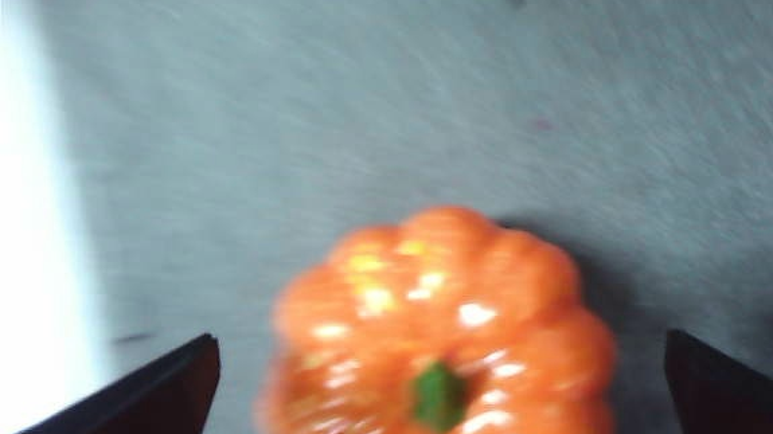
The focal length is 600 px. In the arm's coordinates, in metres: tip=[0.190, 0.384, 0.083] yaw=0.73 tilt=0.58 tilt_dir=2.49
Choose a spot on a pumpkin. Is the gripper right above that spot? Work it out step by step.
Pumpkin: pixel (437, 370)
Going straight down, the gripper lands at: (449, 350)
Gap right in the picture ≈ -0.002 m
Gap up in the picture ≈ -0.004 m
Picture right, in the arm's axes = (cos(yaw), sin(yaw)) = (cos(0.73), sin(0.73)) = (0.745, 0.667)
Picture up, in the arm's axes = (-sin(yaw), cos(yaw)) = (-0.667, 0.745)
Move = gap right × picture right + gap up × picture up = -0.002 × (0.745, 0.667) + (-0.004) × (-0.667, 0.745) = (0.001, -0.004) m
Goal = tip + move = (0.190, 0.384) + (0.001, -0.004) = (0.191, 0.380) m
Length of the move = √(0.001² + (-0.004)²) = 0.004 m
Lined up (within 0.02 m)? 0.004 < 0.02, so yes
